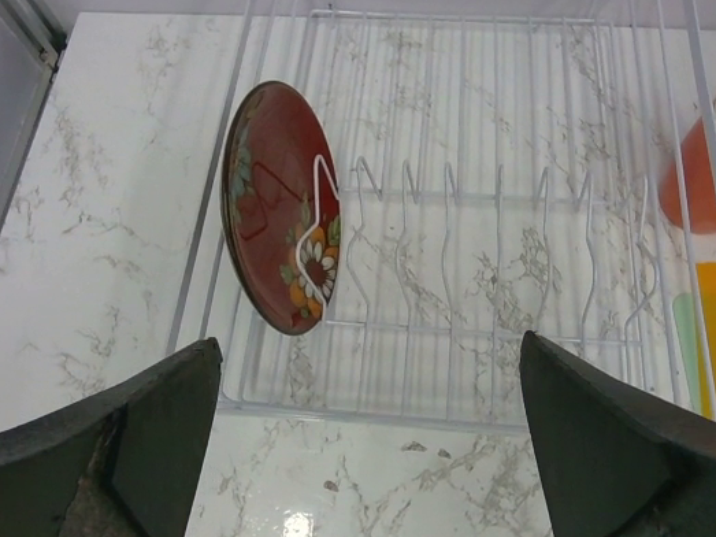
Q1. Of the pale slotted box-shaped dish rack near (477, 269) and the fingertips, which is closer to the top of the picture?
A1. The pale slotted box-shaped dish rack near (477, 269)

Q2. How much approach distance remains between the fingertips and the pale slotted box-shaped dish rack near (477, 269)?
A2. Roughly 19.3 centimeters

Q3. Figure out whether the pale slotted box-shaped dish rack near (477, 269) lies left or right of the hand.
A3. Right

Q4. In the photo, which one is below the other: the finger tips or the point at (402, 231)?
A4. The finger tips

